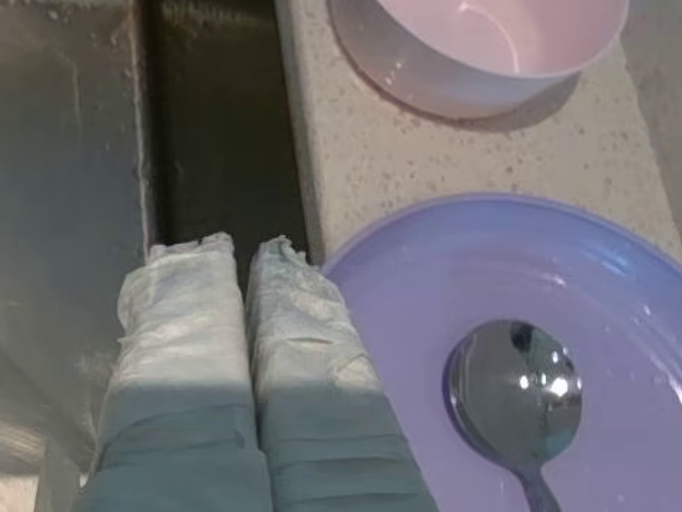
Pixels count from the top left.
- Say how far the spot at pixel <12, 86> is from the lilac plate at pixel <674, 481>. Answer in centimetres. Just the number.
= 46.2
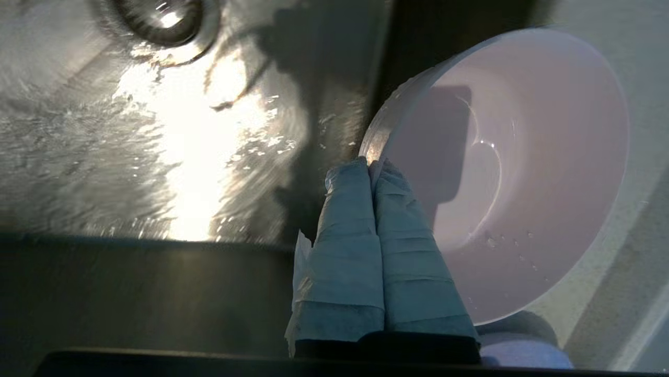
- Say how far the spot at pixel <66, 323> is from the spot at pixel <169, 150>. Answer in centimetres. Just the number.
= 19.6
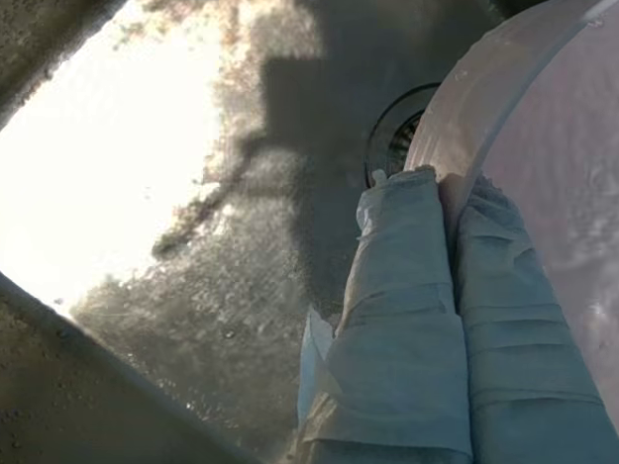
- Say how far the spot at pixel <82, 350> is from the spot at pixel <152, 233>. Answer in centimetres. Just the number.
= 9.4
